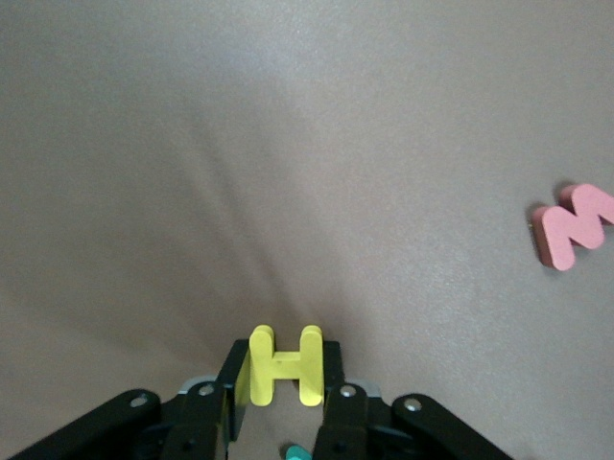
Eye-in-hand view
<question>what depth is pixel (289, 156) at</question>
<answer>From where the picture was taken, pixel (289, 156) is about 5.9in away.</answer>
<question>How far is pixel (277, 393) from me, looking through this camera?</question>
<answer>The camera sees pixel (277, 393) at a depth of 6.2in.</answer>
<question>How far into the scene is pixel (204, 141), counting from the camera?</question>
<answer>Measured from the camera, pixel (204, 141) is 5.9in away.</answer>
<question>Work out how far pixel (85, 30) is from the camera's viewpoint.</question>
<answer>The range from the camera to pixel (85, 30) is 5.8in.</answer>
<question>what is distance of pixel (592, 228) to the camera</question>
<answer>The distance from the camera to pixel (592, 228) comes out to 5.6in.</answer>
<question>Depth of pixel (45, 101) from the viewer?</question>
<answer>Pixel (45, 101) is at a depth of 5.9in.</answer>
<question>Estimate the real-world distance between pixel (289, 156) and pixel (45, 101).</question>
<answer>The Euclidean distance from pixel (289, 156) to pixel (45, 101) measures 4.0in.</answer>
